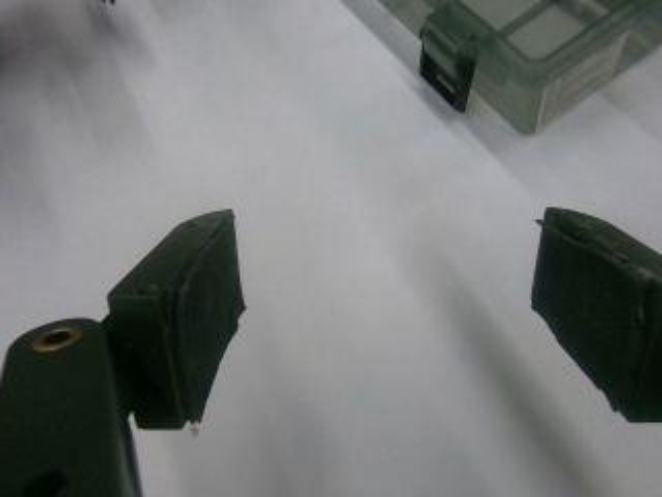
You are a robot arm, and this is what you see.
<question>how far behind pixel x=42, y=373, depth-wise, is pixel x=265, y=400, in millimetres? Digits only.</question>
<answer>99</answer>
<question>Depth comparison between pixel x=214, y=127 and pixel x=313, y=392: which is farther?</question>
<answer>pixel x=214, y=127</answer>
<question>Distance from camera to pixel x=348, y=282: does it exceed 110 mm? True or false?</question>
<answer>true</answer>
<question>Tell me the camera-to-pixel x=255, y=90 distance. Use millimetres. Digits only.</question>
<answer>222</answer>
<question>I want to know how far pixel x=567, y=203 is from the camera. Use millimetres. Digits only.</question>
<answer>158</answer>
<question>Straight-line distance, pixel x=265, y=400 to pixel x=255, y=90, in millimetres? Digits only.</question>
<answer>146</answer>
